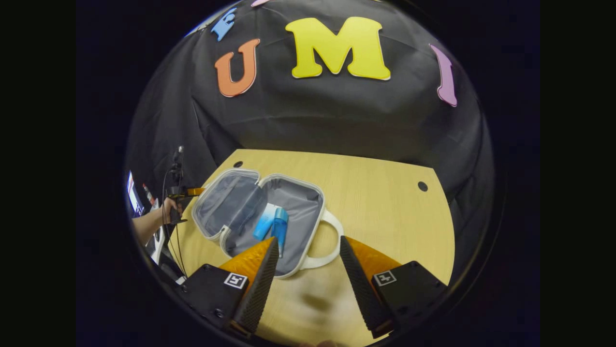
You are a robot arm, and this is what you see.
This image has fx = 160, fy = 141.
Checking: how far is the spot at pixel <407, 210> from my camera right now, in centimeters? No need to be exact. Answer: 43 centimeters
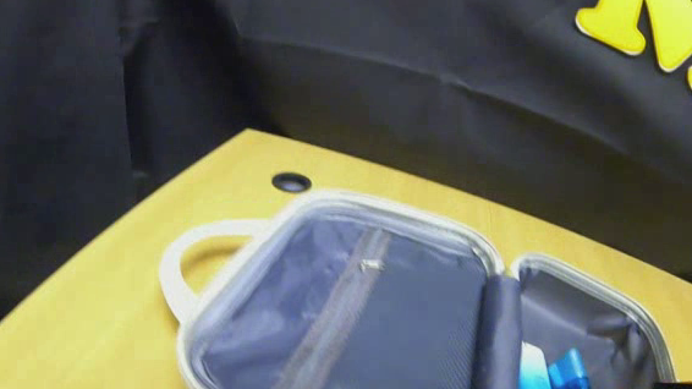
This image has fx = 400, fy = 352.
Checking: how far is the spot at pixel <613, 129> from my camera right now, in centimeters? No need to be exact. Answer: 49 centimeters
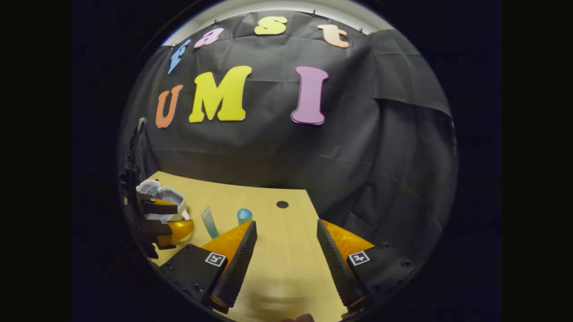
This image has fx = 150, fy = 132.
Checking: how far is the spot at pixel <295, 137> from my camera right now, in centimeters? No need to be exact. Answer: 70 centimeters
